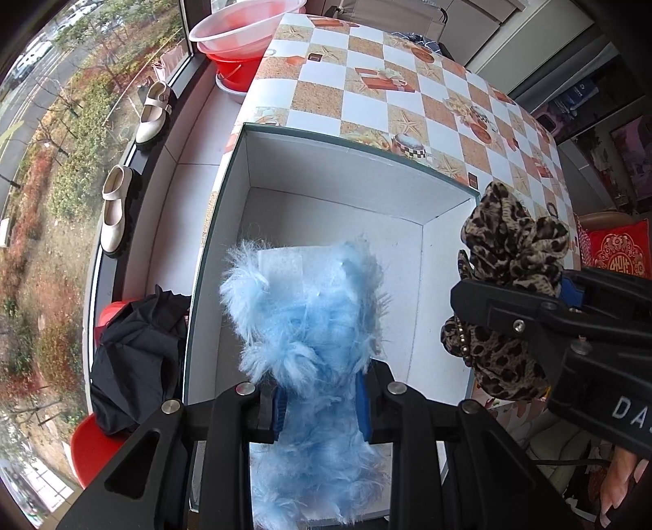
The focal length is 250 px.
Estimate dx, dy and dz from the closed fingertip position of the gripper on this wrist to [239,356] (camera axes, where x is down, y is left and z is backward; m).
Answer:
(0.039, 0.074, -0.087)

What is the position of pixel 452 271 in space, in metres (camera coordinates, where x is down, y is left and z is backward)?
(-0.006, -0.123, -0.208)

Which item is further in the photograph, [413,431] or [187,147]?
[187,147]

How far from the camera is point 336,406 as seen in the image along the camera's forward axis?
84 mm

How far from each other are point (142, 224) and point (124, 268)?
0.15m

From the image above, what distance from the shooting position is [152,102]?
484mm

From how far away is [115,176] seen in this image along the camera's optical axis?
1.496ft

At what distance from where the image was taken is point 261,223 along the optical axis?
9.31 inches

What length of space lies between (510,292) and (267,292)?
90 millimetres

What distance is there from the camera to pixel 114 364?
304mm

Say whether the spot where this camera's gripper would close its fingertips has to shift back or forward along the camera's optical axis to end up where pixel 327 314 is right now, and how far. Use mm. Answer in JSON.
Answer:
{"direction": "back", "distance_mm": 45}

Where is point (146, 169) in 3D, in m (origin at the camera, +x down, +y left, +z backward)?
(-0.325, 0.519, -0.566)

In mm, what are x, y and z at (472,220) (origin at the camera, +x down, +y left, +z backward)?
(-24, -64, -89)

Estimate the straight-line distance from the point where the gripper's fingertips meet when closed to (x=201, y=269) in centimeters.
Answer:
7.8

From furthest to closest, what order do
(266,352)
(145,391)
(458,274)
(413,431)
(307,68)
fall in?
(145,391)
(307,68)
(458,274)
(266,352)
(413,431)

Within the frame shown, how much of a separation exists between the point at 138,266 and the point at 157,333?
412mm

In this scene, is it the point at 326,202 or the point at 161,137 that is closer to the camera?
the point at 326,202

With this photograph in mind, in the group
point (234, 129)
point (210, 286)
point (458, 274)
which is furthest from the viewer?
point (234, 129)

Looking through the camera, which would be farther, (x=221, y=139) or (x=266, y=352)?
(x=221, y=139)

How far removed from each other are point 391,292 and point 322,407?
188 mm

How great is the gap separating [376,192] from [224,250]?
0.475 feet

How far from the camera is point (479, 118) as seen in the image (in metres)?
0.33

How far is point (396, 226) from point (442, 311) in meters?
0.10

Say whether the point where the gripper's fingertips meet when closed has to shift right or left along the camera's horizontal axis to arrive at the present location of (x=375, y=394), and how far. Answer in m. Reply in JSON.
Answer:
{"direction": "right", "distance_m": 0.019}

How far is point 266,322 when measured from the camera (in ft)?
0.26

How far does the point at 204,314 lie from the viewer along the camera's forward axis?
0.15 metres

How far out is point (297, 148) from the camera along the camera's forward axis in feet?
0.56
